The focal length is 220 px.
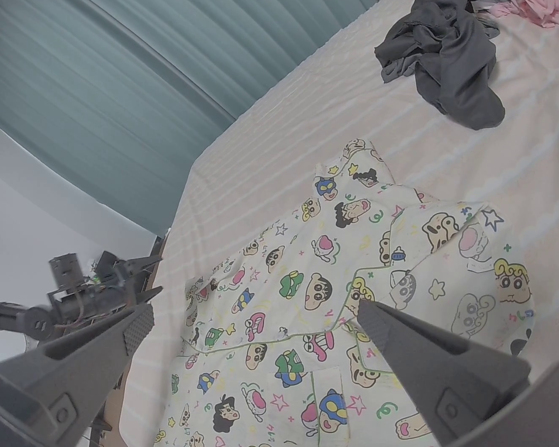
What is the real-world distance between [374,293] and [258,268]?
22.7 centimetres

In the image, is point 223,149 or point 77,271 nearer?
point 77,271

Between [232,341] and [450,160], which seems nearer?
[450,160]

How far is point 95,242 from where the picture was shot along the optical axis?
1.73 meters

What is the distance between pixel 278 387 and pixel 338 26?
169.2 centimetres

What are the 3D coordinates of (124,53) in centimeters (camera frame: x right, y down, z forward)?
(-100.1, -110.2, 95.0)

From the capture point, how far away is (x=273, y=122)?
30.57 inches

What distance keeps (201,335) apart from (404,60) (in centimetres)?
72.7

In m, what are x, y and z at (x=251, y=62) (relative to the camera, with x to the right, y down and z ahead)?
(-0.153, -1.021, 1.164)

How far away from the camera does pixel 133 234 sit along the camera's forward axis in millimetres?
2119

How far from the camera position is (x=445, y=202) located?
0.23 metres

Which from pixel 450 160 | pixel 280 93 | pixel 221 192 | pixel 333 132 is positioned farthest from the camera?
pixel 280 93

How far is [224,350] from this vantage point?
353mm

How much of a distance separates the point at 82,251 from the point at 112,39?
74.11 inches

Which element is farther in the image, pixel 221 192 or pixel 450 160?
pixel 221 192

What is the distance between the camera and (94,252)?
1.72m

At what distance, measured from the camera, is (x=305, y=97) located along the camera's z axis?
69.7 centimetres

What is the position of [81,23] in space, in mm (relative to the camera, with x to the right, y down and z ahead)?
(-1261, -1285, 695)

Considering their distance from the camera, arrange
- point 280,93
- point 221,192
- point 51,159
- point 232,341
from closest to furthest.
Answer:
1. point 232,341
2. point 221,192
3. point 280,93
4. point 51,159

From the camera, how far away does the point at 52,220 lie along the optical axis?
4.605 ft

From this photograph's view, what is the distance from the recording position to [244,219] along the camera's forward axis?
55.6 centimetres

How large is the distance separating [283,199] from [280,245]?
0.12m

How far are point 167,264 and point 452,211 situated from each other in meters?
0.84
